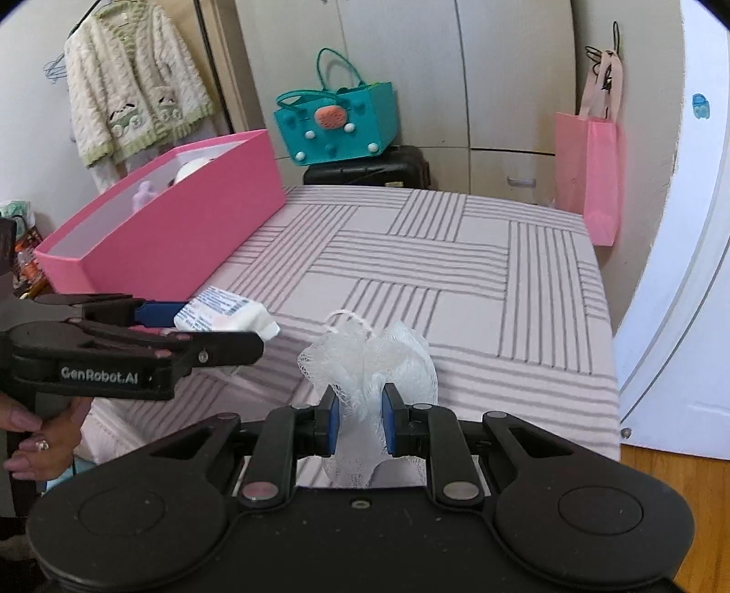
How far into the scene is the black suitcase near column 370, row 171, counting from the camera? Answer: Approx. 89 centimeters.
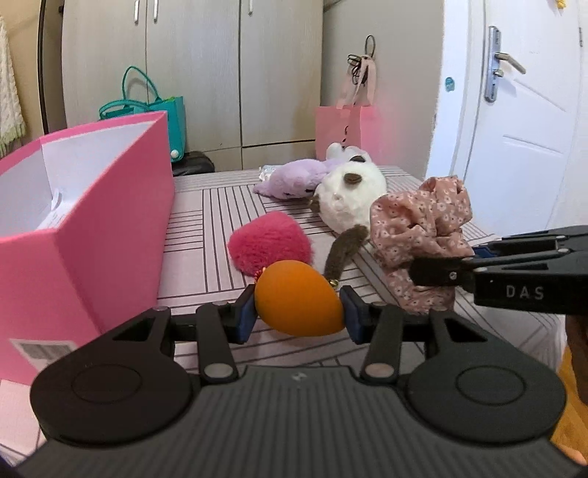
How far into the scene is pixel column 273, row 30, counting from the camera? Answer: Approx. 87 centimeters.
